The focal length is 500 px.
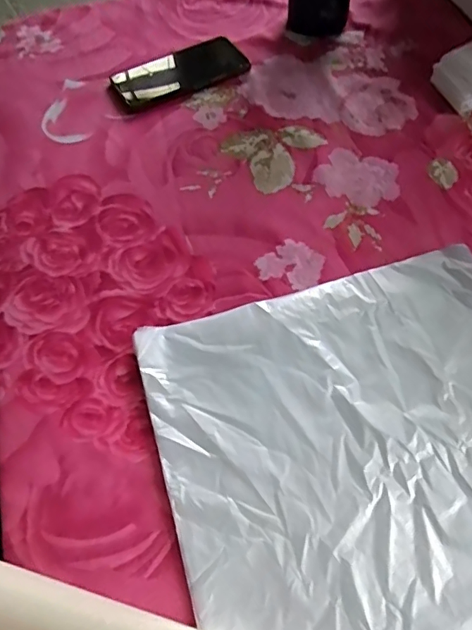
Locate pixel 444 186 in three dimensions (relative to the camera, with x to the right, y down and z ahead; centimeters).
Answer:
(21.2, -13.0, 50.6)

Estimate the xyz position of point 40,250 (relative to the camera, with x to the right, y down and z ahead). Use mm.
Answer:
(-193, -64, 491)

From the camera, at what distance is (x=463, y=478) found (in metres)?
0.357

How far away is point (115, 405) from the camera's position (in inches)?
15.97

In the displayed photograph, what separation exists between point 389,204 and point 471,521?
29.7cm

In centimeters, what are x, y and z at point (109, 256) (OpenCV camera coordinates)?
(-12.3, -5.7, 48.3)

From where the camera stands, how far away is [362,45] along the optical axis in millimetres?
619

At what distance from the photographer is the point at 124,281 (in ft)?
1.523

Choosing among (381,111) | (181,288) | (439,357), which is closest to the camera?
(439,357)

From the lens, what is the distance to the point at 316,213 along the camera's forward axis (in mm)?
495

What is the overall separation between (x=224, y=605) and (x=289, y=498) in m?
0.080

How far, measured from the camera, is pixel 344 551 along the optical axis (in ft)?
1.100

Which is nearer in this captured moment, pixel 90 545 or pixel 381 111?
pixel 90 545

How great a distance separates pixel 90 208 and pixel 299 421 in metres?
0.305

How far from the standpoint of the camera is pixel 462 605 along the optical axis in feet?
1.038

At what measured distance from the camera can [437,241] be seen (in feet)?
1.539

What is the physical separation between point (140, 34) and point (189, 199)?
28.1 centimetres

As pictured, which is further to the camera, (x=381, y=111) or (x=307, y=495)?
(x=381, y=111)

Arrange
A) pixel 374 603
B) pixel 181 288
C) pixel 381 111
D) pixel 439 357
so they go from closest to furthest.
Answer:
pixel 374 603, pixel 439 357, pixel 181 288, pixel 381 111

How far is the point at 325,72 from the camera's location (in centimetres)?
59.3

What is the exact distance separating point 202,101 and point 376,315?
13.15 inches

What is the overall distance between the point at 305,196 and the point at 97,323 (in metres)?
0.241

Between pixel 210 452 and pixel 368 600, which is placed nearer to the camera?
pixel 368 600
